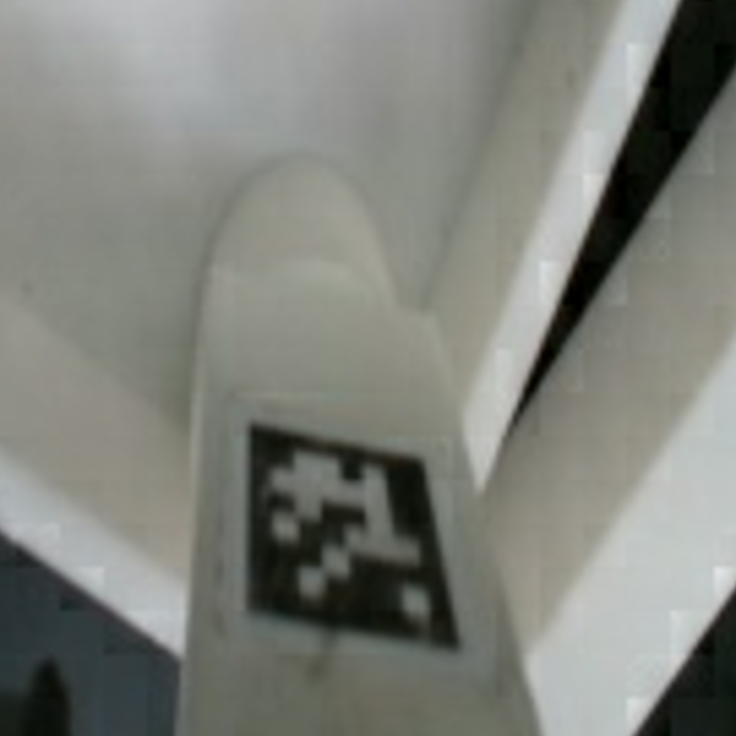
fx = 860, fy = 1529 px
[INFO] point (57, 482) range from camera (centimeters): 12
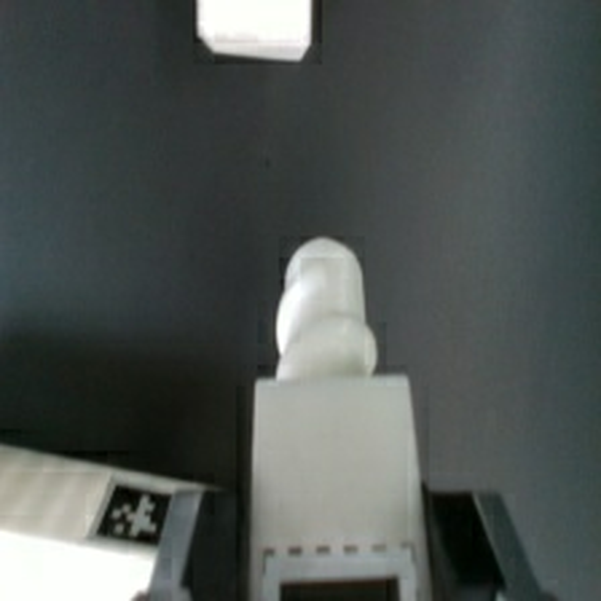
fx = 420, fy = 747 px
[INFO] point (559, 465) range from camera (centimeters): 17
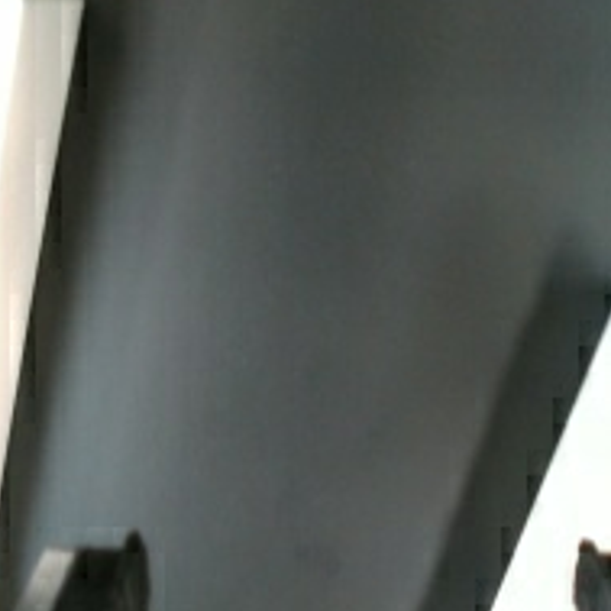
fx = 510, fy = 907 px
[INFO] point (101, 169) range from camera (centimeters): 16
